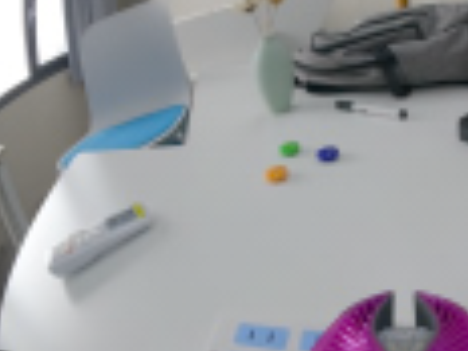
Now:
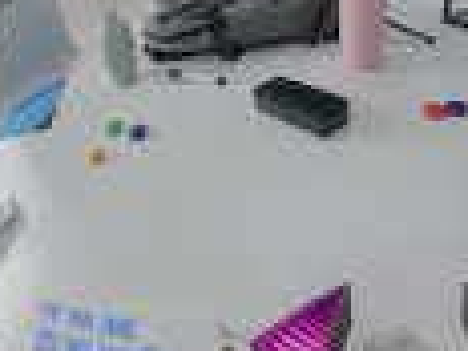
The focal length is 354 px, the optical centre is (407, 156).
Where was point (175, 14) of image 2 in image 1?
[337, 47]
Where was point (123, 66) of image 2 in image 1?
[281, 92]
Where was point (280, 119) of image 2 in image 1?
out of view
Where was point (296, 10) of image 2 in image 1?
[464, 53]
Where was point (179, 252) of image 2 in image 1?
[433, 264]
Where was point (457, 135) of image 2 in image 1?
out of view
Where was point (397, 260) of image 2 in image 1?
out of view
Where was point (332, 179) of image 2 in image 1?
out of view
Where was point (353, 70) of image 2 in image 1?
out of view
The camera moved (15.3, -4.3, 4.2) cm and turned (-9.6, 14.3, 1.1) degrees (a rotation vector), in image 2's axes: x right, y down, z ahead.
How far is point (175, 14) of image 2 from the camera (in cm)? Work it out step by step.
In image 1: (337, 47)
Lens distortion: too large to triangulate
Depth by eye ≈ 55.4 cm
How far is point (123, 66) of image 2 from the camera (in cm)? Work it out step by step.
In image 1: (281, 92)
Lens distortion: too large to triangulate
Depth by eye ≈ 48.8 cm
